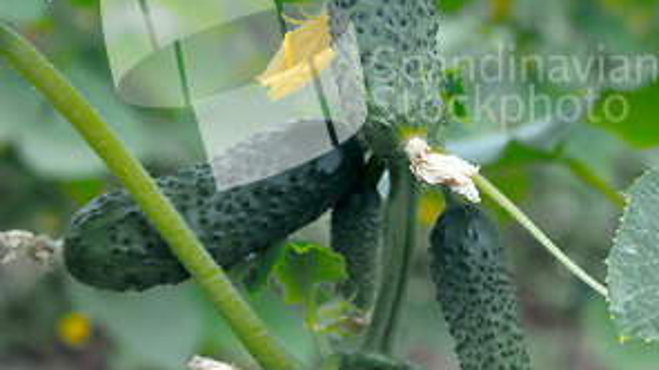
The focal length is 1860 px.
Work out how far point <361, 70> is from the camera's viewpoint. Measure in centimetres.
55.3 cm.
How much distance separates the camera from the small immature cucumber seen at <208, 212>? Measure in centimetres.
62.0 cm.
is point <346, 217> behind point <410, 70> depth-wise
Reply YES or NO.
YES.
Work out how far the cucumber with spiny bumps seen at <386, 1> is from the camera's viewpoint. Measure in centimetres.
55.6 cm.
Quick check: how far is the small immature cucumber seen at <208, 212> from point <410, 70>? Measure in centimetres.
10.6 cm.
